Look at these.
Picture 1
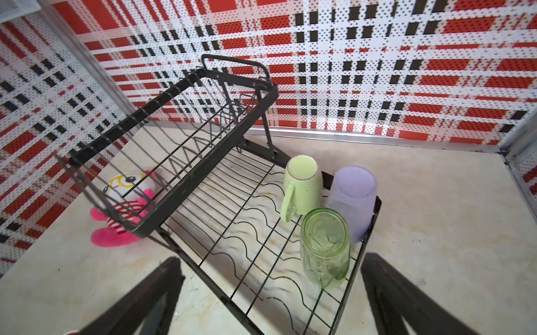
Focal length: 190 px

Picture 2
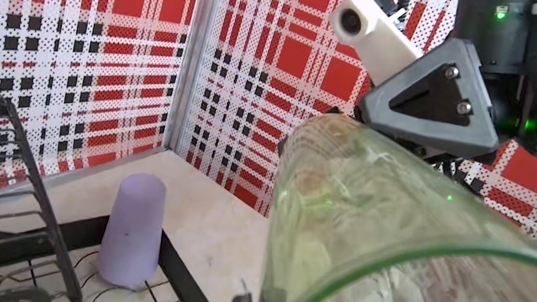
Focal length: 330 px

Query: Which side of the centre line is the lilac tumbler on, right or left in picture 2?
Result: left
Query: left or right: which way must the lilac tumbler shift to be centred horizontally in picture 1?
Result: left
